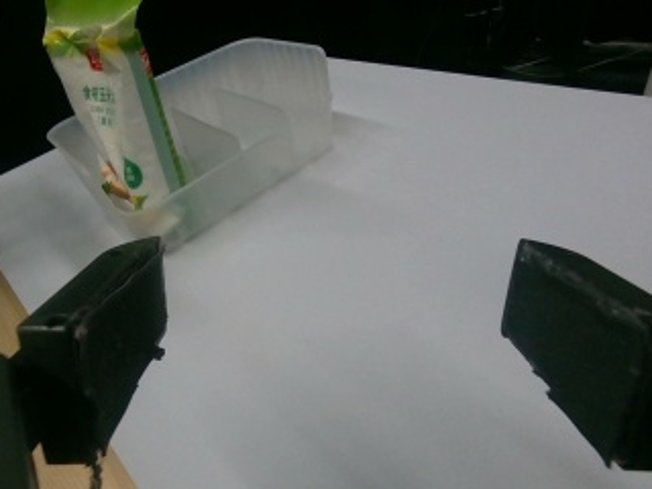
The depth at the spot at (347, 117) is 490 mm.
The estimated depth of the spot at (437, 384) from the camera is 239 mm.
Comparing the spot at (286, 90) with the spot at (312, 253), the object at greater depth is the spot at (286, 90).
The camera sees the spot at (235, 208) at a depth of 387 mm.
Between the spot at (449, 178) and the spot at (198, 365), the greater distance from the camera belongs to the spot at (449, 178).
The distance separating the spot at (235, 208) and the spot at (286, 90) is roughly 156 mm.
